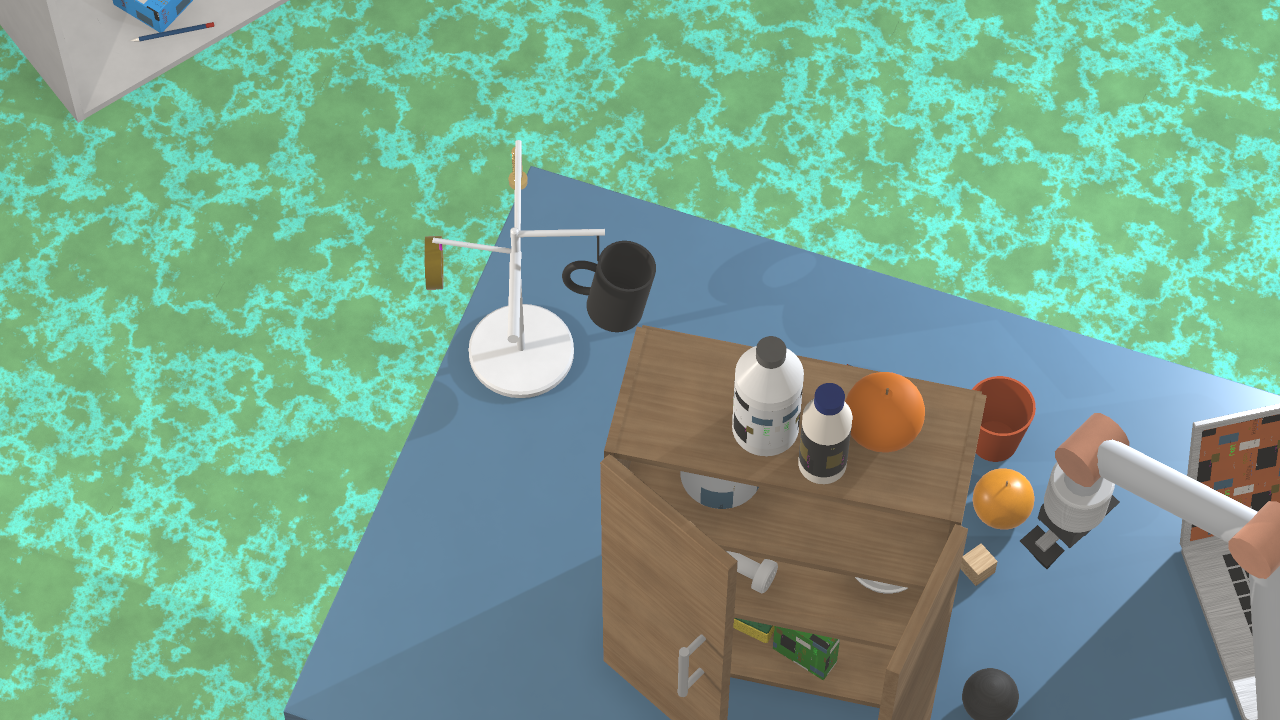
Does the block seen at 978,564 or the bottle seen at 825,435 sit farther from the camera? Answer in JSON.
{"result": "block"}
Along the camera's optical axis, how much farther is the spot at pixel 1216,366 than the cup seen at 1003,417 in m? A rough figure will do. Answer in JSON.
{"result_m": 0.8}
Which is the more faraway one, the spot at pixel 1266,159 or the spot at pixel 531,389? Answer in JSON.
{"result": "spot at pixel 1266,159"}
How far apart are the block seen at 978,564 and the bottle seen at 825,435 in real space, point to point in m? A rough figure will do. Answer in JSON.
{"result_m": 0.6}
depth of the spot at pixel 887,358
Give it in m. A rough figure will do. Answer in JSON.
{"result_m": 4.0}
